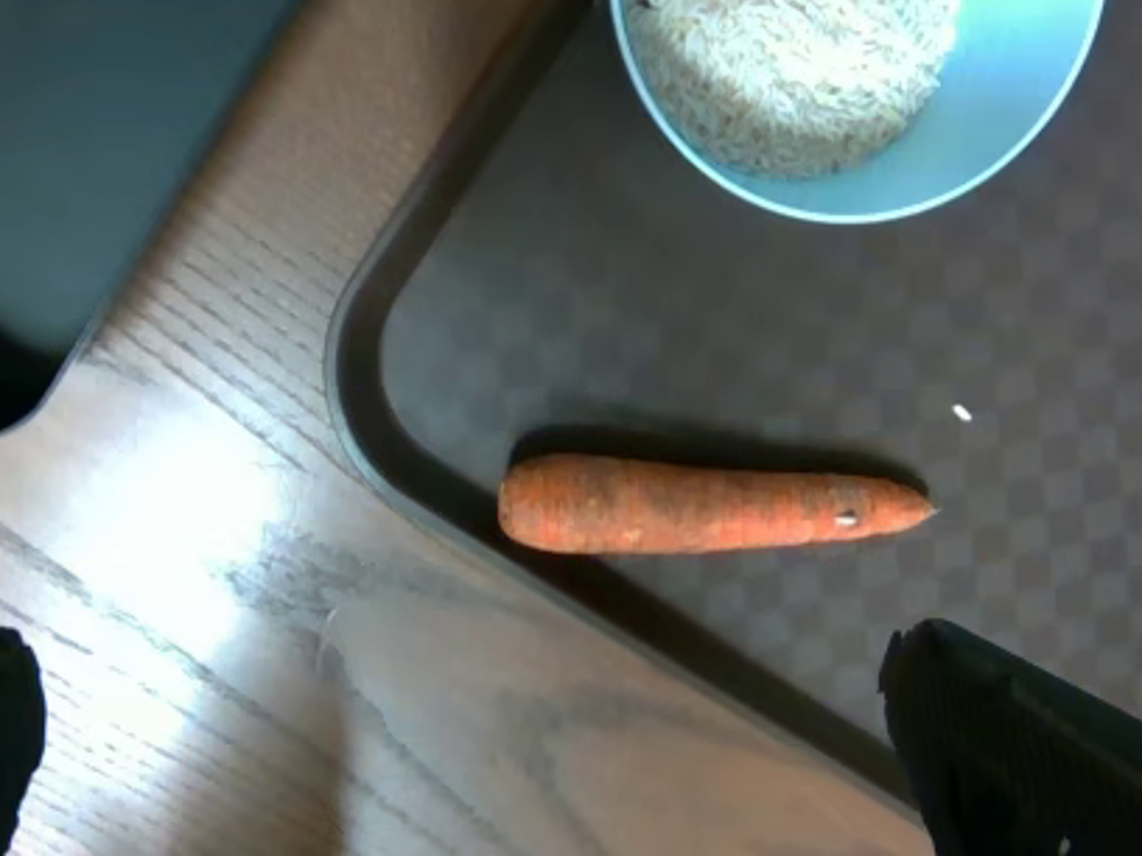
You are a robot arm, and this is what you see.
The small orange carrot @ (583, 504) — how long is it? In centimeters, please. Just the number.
13.1
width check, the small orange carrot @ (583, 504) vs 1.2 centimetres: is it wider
Yes
